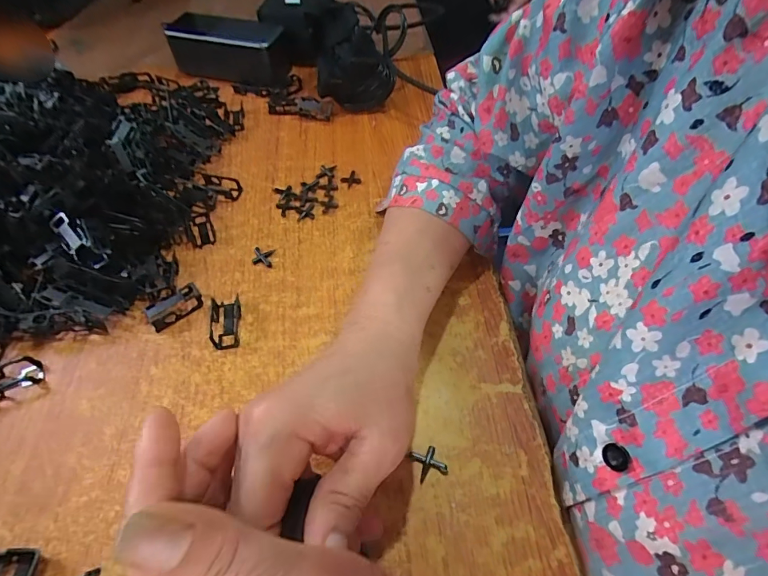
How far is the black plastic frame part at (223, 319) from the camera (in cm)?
31.5
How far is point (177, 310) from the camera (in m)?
0.316
